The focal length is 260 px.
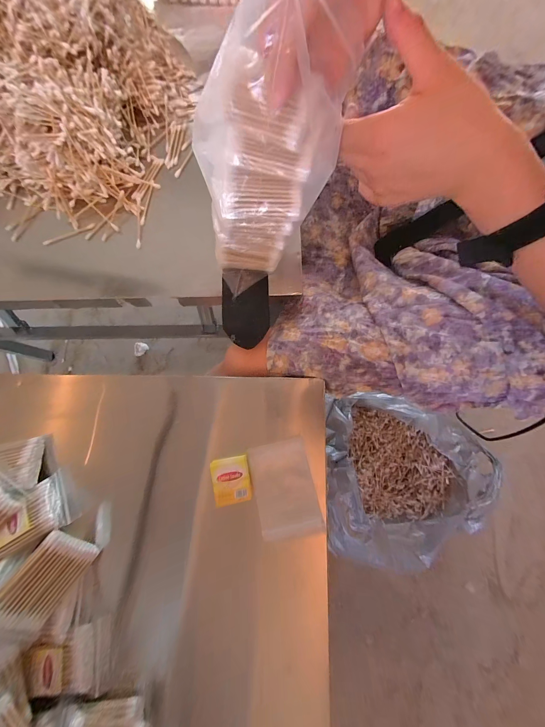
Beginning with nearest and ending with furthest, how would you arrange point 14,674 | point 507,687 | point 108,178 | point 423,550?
point 14,674
point 108,178
point 423,550
point 507,687

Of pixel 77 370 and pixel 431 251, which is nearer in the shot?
pixel 431 251

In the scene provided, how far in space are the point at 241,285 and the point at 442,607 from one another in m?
1.038

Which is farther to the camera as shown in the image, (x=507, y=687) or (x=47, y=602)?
(x=507, y=687)

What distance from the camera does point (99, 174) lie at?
1.118ft

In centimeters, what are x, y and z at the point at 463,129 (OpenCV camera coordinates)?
(14.0, -17.1, 18.9)

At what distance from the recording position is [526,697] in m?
0.679

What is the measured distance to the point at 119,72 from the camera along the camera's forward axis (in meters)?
0.371

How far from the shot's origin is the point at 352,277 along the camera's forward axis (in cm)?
40.1

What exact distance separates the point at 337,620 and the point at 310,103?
113.8 cm

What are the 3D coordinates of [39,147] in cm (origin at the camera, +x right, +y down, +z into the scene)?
(-28.9, -26.8, 32.1)

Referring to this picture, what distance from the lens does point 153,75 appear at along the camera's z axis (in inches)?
15.07

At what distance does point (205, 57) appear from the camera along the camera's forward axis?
413 mm

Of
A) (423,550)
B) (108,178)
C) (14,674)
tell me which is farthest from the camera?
(423,550)

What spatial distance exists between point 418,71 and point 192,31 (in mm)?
432

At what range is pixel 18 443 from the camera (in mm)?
311

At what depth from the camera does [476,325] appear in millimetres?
270

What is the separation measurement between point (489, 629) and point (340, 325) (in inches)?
39.64

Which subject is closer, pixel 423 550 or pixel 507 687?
pixel 423 550

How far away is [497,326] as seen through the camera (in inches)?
10.19

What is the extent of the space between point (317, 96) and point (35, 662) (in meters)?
0.578

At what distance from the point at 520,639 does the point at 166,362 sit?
126.8cm

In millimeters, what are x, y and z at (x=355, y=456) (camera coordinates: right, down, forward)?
(222, 250, 692)
